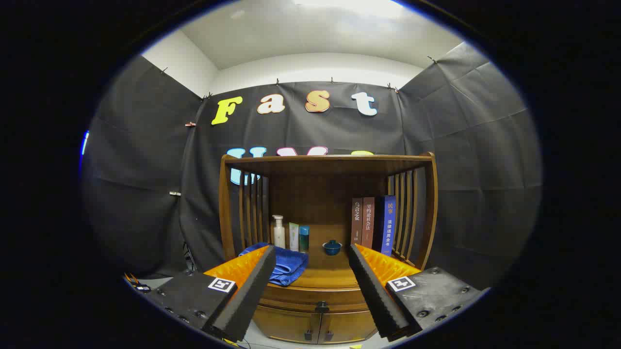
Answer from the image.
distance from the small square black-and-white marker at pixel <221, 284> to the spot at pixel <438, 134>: 46.9 inches
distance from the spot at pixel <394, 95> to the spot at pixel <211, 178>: 67.5 inches
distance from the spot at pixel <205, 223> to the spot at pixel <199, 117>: 43.3 inches
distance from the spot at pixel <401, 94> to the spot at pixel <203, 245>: 90.7 inches
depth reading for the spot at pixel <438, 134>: 29.9 inches
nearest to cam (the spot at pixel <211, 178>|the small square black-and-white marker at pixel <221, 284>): the small square black-and-white marker at pixel <221, 284>
